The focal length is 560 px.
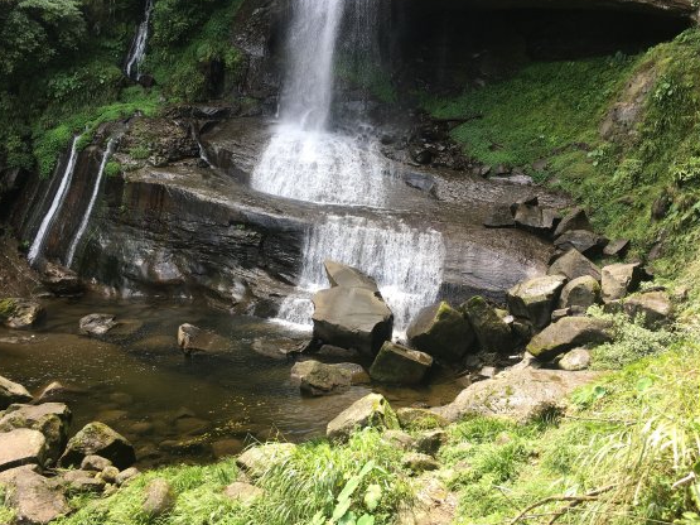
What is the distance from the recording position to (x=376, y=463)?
407 cm

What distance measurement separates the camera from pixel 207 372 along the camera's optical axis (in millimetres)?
9714

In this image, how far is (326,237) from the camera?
13.0 metres

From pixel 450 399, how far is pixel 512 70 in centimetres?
1494

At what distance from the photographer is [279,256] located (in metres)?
13.2

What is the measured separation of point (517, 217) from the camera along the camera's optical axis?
41.3 ft

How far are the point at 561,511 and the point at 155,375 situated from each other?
8.11 meters

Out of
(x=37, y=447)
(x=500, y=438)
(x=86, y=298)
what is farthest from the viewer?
(x=86, y=298)

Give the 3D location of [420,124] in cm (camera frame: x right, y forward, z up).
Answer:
(239, 1906, 467)

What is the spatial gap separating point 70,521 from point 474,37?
20.6 meters

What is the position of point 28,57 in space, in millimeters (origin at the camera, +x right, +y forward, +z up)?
(-10700, 18650, 6818)

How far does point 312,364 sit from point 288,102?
1342cm

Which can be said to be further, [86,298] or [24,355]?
[86,298]

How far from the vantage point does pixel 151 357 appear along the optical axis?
10370 millimetres

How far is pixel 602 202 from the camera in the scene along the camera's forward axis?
12943mm

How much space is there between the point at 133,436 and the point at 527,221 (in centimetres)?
902

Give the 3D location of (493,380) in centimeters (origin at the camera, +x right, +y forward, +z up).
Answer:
(182, 712, -149)

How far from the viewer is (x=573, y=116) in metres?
16.5

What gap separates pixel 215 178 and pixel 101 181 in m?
3.18

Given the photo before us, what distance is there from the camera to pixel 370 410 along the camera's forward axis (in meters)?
5.98

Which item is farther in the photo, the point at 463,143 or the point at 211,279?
the point at 463,143

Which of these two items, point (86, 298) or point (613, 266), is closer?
point (613, 266)

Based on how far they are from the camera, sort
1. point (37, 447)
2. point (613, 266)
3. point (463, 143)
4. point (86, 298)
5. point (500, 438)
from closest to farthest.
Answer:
point (500, 438), point (37, 447), point (613, 266), point (86, 298), point (463, 143)
